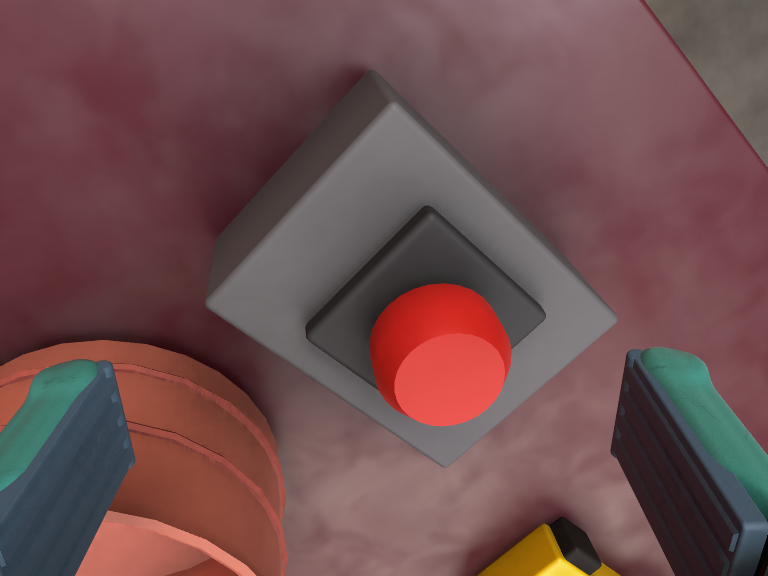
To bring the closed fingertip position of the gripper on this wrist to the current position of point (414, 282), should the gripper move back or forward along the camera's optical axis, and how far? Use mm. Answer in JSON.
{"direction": "forward", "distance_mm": 49}

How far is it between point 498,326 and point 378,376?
0.107 ft

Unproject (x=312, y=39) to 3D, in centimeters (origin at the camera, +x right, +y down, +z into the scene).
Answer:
(-2.1, -7.3, 20.0)

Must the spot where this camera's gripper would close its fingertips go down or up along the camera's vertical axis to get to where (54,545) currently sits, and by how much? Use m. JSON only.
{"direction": "down", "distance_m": 0.017}

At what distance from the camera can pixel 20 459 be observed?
10.3cm

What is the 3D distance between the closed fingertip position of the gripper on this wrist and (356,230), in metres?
0.061

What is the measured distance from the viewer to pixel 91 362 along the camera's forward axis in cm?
12.6

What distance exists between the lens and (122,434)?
0.131 meters

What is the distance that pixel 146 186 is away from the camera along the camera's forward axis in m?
0.214

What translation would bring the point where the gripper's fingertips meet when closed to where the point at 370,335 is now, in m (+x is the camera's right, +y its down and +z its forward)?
(-0.001, -0.010, 0.055)

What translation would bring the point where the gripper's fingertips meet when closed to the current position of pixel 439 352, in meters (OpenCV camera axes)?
(0.016, -0.007, 0.030)

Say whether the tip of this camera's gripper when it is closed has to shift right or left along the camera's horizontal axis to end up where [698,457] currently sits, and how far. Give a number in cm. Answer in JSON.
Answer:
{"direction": "right", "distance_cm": 4.9}

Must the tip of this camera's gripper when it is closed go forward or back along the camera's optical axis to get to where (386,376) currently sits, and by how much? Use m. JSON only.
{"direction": "forward", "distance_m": 0.035}

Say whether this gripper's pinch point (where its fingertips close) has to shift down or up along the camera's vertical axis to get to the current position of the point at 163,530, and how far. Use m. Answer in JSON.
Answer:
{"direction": "down", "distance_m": 0.037}

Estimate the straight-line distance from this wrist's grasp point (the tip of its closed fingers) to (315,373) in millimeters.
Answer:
70

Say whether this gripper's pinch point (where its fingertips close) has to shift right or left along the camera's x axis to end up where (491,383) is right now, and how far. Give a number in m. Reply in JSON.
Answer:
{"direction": "right", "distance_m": 0.030}

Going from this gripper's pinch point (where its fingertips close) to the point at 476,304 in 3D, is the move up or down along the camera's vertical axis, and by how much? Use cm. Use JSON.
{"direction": "up", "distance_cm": 1.9}

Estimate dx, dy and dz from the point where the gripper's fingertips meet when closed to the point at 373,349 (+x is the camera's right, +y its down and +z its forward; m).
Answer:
(0.000, -0.007, 0.041)

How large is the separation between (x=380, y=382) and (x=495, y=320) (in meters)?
0.033

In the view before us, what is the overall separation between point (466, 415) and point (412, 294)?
0.034 metres
